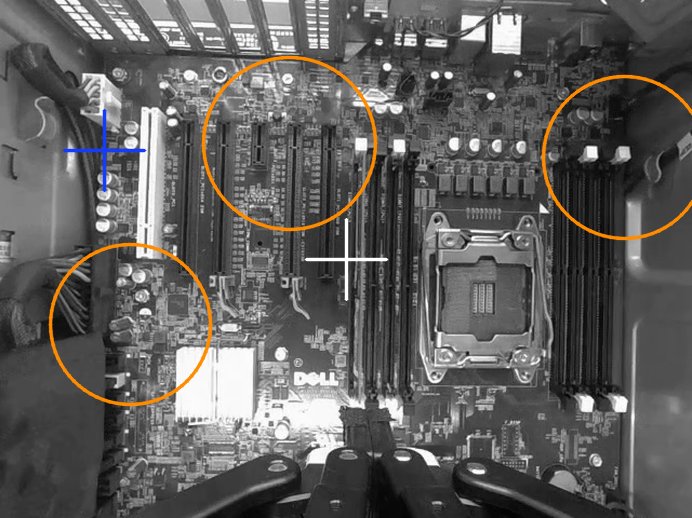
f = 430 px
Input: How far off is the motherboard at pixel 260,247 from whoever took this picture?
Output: Close to 10.1 inches.
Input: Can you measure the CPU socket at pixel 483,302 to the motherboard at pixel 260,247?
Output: My estimate is 5.5 inches.
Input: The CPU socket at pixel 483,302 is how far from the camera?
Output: The camera is 10.2 inches from the CPU socket at pixel 483,302.
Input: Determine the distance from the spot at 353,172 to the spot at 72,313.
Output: I'd say 6.8 inches.
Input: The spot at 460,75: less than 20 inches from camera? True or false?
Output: true
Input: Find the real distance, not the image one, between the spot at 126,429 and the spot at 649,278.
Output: It's about 12.7 inches.
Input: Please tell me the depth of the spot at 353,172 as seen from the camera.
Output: The depth is 10.2 inches.
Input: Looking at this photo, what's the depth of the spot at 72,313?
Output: Approximately 8.6 inches.
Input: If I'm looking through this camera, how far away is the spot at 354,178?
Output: Depth: 10.2 inches.
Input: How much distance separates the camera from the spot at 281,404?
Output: The spot at 281,404 sits about 10.0 inches away.
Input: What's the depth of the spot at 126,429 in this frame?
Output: Its depth is about 9.8 inches.
